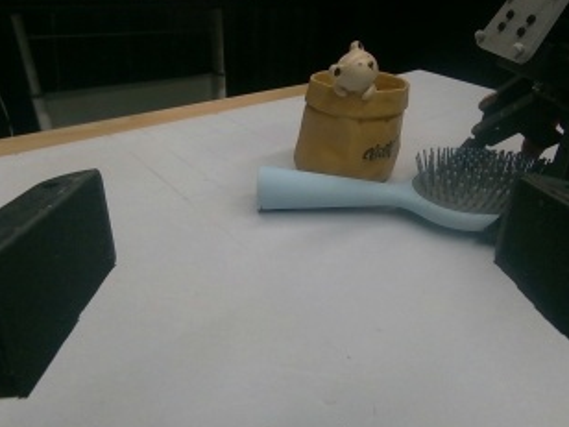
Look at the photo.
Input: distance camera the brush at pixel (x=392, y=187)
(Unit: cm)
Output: Around 27.9 cm.
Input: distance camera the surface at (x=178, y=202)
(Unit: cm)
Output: Around 28.6 cm.
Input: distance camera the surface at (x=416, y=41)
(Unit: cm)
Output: Around 112.4 cm.
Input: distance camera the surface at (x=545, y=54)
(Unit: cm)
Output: Around 21.5 cm.
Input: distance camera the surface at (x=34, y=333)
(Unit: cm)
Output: Around 6.4 cm.
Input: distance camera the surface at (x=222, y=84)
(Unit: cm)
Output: Around 184.8 cm.
